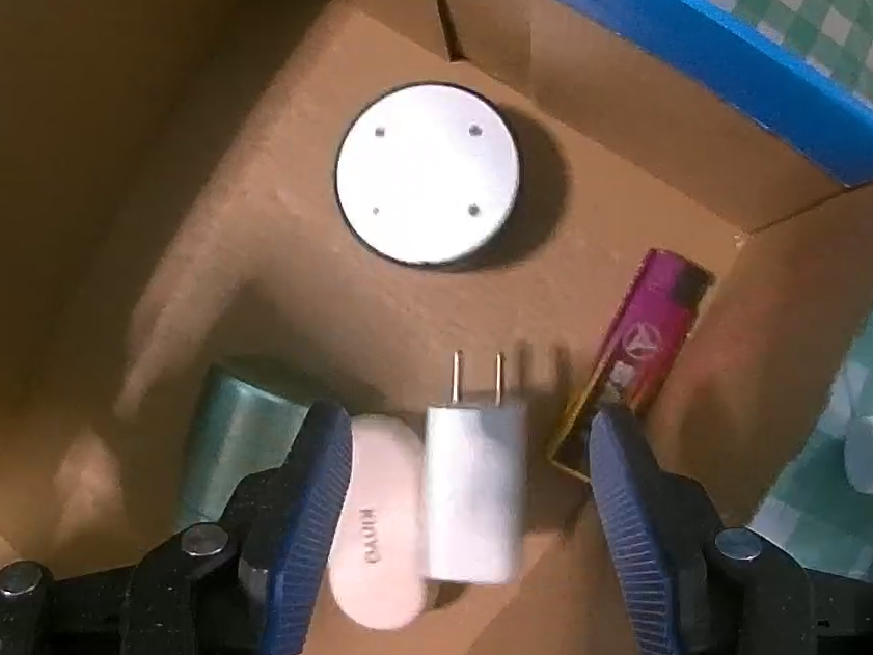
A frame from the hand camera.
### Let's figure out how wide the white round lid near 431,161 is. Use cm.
5.7 cm.

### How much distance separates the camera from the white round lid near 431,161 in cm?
19.5 cm.

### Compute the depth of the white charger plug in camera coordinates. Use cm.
16.7 cm.

